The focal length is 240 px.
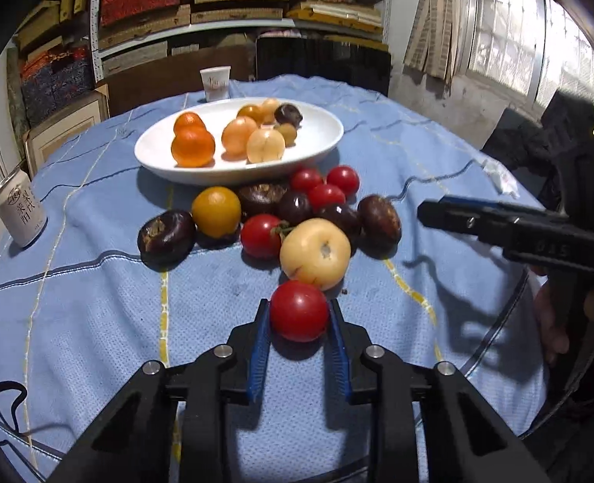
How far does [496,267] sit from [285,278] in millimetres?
186

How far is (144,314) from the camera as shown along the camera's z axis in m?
0.123

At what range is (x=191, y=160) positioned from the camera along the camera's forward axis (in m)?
0.206

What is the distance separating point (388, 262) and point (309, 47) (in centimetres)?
283.3

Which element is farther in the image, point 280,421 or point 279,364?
point 279,364

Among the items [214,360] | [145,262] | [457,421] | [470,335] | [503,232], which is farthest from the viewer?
[145,262]

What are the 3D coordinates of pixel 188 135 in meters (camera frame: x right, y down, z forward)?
(-0.105, -0.103, 0.198)

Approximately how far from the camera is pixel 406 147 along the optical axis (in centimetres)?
31.1

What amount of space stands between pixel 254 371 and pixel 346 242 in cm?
9.3

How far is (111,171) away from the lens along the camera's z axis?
0.812 ft

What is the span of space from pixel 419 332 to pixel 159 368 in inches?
5.22

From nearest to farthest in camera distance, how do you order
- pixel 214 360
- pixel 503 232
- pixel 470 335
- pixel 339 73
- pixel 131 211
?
pixel 214 360, pixel 503 232, pixel 470 335, pixel 131 211, pixel 339 73

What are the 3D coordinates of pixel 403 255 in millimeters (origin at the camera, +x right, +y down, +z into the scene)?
(82, 10, 170)

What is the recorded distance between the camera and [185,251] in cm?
15.8

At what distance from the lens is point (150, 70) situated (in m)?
0.846

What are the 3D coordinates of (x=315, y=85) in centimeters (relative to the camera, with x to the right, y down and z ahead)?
(5.4, -45.8, 59.2)

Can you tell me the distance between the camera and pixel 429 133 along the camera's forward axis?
369 mm

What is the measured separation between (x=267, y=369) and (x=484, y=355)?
0.450 feet

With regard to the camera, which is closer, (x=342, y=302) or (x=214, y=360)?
(x=214, y=360)

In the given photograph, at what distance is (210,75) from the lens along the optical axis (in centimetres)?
41.1

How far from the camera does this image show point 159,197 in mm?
208

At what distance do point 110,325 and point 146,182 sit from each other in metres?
0.174

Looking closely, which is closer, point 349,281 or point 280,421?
point 280,421
